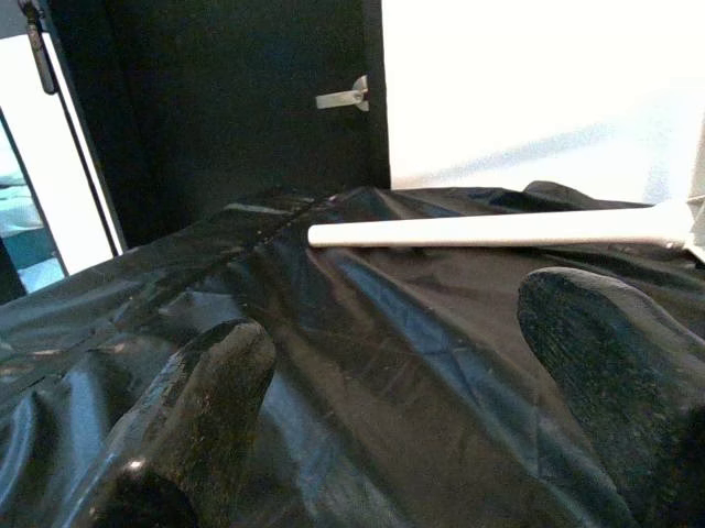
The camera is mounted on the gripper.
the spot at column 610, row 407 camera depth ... 0.07m
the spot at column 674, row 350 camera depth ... 0.06m
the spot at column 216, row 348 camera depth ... 0.08m
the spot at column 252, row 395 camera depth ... 0.09m
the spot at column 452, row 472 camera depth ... 0.21m
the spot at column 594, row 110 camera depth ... 0.57m
